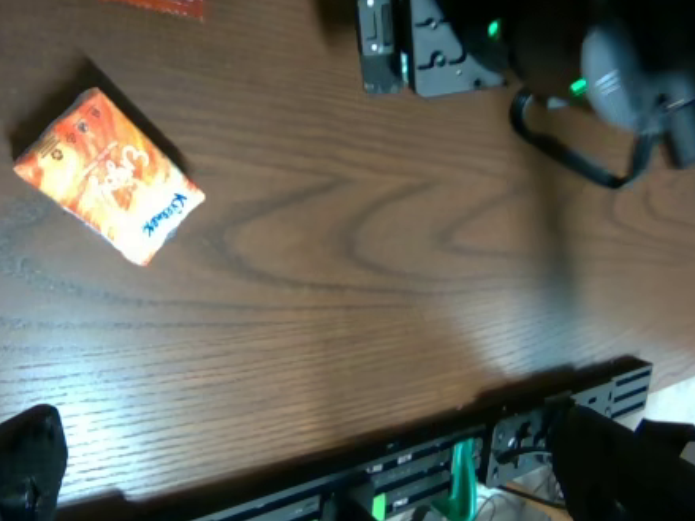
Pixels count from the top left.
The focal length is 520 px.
**Question:** What's the depth to the point at (x=64, y=57)?
**Answer:** About 235 mm.

**Question:** Tell me the distance from the viewpoint to the point at (x=323, y=133).
**Answer:** About 330 mm.

**Question:** At what distance from the camera does the point at (x=372, y=453) appear?
**Answer:** About 402 mm.

